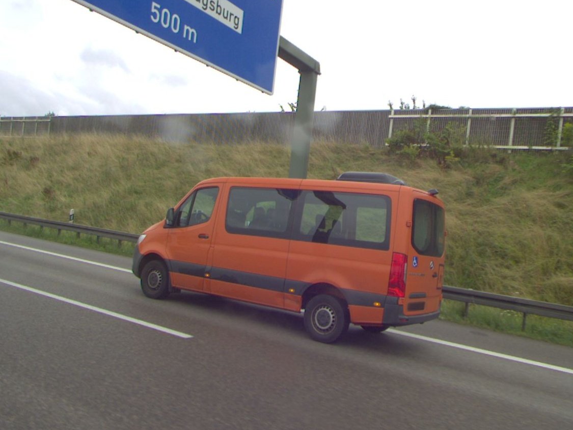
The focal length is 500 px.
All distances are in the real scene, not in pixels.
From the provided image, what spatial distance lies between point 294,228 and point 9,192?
31.0 meters

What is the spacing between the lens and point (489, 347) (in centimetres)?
843

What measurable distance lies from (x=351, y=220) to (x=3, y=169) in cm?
3884

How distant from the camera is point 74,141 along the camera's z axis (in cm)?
4075

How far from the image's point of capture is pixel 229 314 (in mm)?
8645

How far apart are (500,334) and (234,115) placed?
25.8m

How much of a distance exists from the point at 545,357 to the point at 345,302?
3832 mm

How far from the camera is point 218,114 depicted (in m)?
34.0

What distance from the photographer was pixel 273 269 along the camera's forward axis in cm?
784

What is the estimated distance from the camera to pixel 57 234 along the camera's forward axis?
22.1 meters

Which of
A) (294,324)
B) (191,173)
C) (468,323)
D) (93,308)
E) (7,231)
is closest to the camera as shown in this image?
(468,323)

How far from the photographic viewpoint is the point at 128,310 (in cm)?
801

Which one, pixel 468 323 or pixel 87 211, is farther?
pixel 87 211

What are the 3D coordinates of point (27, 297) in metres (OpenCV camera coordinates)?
(-4.04, 1.24, 8.12)

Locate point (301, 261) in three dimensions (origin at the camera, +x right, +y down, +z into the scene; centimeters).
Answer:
(24, 67, 753)

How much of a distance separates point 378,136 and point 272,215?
65.0 feet

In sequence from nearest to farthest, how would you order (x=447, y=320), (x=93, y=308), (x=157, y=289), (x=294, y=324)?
(x=447, y=320), (x=93, y=308), (x=294, y=324), (x=157, y=289)

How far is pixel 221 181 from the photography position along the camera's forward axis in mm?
27095

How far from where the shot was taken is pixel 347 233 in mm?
7287

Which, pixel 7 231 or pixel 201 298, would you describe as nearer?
pixel 201 298

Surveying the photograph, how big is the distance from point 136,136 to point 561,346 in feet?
106

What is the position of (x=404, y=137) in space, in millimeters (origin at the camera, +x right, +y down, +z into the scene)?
(5742, -3613, 24130)

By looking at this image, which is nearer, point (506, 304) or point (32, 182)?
point (506, 304)
